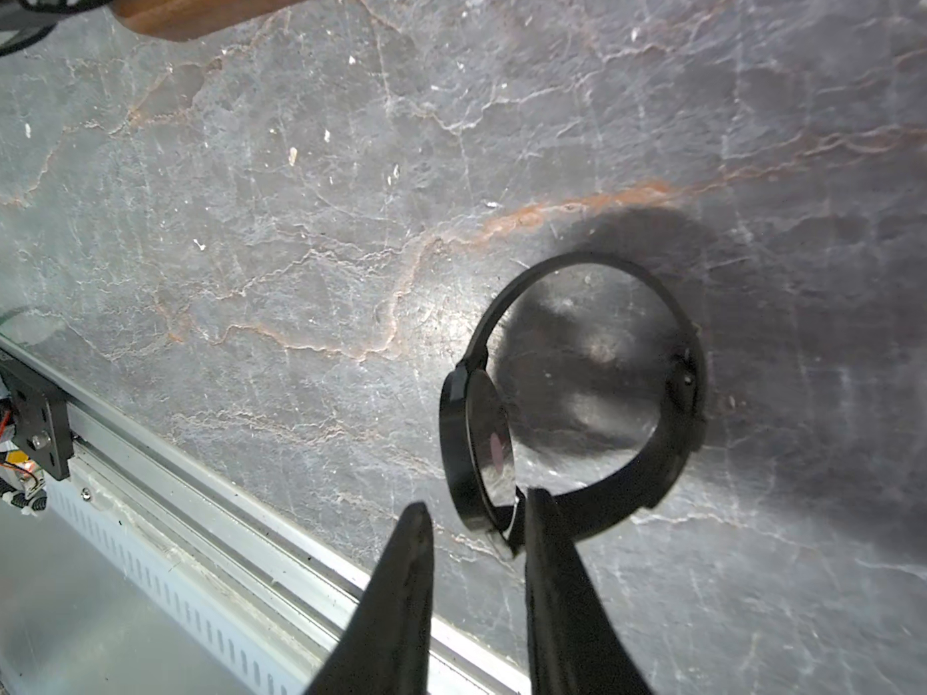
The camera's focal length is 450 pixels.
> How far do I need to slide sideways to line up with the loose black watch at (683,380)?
right: 51 mm
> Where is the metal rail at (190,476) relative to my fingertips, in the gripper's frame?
left: 166 mm; down: 123 mm; forward: 123 mm
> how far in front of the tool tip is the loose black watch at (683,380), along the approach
approximately 26 mm
